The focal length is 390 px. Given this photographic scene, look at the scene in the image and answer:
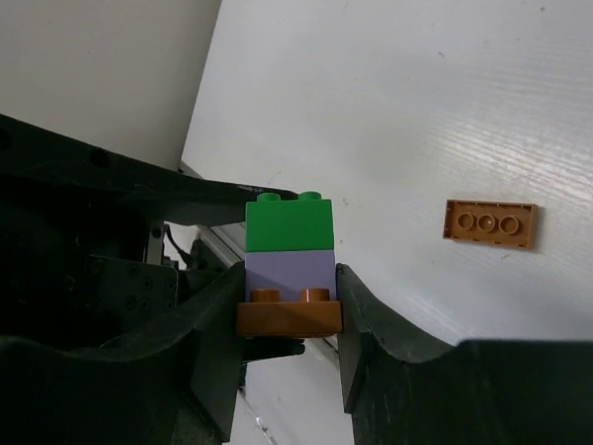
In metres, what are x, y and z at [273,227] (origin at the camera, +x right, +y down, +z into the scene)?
(-0.008, 0.002, 0.141)

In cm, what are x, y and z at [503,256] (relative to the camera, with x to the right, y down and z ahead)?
(15.2, 2.5, 28.0)

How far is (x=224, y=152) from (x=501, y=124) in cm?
39.6

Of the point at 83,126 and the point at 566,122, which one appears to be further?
the point at 83,126

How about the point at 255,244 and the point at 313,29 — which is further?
the point at 313,29

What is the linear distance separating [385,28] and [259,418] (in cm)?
46.5

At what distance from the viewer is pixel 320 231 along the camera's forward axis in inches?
5.51

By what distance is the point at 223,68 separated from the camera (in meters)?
0.598

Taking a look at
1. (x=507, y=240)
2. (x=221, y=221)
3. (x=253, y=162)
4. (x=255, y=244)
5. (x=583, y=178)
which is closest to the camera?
(x=255, y=244)

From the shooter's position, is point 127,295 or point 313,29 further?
point 313,29

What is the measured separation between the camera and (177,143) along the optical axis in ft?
2.397

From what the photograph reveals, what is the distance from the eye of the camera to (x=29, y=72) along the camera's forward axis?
0.565 metres

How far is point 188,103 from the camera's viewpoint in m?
0.710

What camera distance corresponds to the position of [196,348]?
0.254 feet

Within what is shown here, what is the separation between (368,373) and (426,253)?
0.921 ft

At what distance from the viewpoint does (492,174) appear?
289 millimetres

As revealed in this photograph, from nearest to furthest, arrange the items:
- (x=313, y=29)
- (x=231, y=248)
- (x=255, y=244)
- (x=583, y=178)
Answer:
(x=255, y=244)
(x=583, y=178)
(x=313, y=29)
(x=231, y=248)

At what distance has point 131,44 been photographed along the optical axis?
62.3 cm

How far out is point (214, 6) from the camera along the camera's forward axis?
66.4 centimetres

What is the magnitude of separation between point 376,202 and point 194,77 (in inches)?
18.95

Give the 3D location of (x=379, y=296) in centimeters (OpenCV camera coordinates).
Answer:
(7.7, 6.9, 36.0)

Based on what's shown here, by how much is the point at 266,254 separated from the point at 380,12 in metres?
0.338

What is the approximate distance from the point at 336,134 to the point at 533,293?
0.787ft
